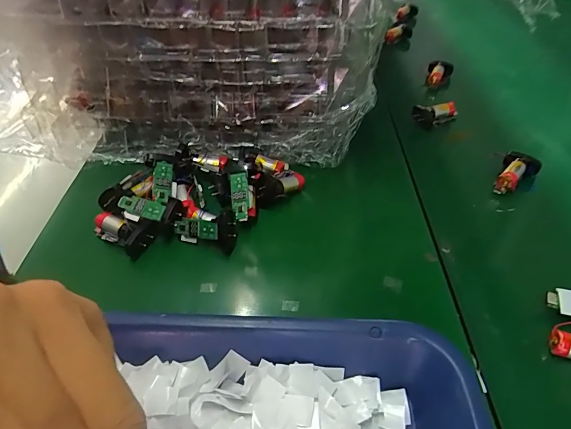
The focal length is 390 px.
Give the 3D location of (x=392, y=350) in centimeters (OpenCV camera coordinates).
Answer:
(6.5, 8.3, 23.9)

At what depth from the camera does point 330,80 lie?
341mm

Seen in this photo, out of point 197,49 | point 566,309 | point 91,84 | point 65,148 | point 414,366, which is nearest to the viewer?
point 414,366

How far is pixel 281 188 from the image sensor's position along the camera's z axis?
0.356 metres

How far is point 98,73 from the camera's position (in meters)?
0.355

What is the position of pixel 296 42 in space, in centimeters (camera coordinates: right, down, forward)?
(0.9, -13.6, 30.8)

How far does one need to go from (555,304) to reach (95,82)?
0.418m

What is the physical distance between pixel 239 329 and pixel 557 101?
768 millimetres

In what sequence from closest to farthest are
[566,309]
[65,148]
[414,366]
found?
[414,366]
[566,309]
[65,148]

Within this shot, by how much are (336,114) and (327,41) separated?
0.271 ft

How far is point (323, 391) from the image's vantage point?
23.1 centimetres

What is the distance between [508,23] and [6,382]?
0.866 meters

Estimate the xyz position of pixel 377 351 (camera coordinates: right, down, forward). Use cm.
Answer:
(5.7, 8.4, 24.0)

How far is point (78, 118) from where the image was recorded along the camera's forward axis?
0.403m

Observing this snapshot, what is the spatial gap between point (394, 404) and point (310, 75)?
257mm

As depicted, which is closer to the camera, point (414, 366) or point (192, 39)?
point (414, 366)

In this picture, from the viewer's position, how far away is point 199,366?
24.0 centimetres

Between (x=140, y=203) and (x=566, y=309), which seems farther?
(x=140, y=203)

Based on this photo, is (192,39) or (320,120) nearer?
(192,39)

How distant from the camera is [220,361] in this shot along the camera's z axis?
0.242m

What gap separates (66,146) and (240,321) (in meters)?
0.308

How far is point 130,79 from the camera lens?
35.6cm

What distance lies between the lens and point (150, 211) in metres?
0.330
